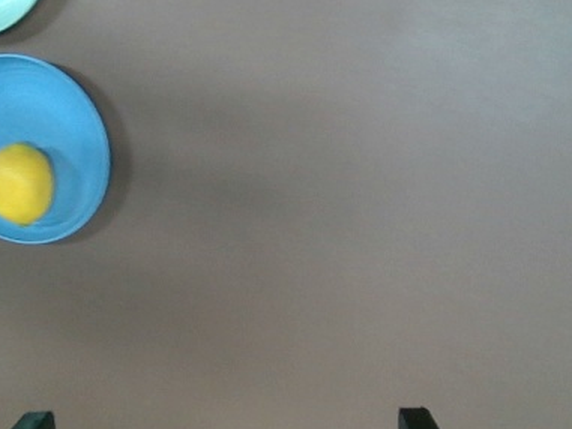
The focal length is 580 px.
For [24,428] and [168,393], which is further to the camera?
[168,393]

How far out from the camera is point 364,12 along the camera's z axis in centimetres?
52.7

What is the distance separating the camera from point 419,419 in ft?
0.461

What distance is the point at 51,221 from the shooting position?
61.0cm

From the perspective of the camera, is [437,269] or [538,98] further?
[437,269]

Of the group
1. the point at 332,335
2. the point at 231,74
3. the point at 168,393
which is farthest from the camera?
the point at 168,393

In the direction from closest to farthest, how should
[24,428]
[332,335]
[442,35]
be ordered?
[24,428] → [442,35] → [332,335]

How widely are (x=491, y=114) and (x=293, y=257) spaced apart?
23.4 cm

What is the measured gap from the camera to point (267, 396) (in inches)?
25.33

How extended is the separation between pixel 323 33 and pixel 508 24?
0.534 ft

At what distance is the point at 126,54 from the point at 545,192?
0.423 meters

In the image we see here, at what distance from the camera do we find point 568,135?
530 mm

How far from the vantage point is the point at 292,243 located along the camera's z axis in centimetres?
59.4

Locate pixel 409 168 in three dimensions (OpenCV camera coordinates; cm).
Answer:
(11.7, -4.4, 55.8)

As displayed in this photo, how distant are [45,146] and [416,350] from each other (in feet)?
1.445

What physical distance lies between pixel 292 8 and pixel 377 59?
9.2 centimetres

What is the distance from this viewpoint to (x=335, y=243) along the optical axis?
587 mm

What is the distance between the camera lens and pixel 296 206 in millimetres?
583

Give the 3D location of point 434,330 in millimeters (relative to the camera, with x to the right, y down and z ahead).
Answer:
(151, 118, 596)

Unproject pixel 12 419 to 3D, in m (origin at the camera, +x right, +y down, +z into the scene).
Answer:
(-0.336, 0.252, 0.702)

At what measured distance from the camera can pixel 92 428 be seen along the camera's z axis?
27.09 inches

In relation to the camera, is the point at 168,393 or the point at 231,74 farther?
the point at 168,393

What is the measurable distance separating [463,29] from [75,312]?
19.71 inches
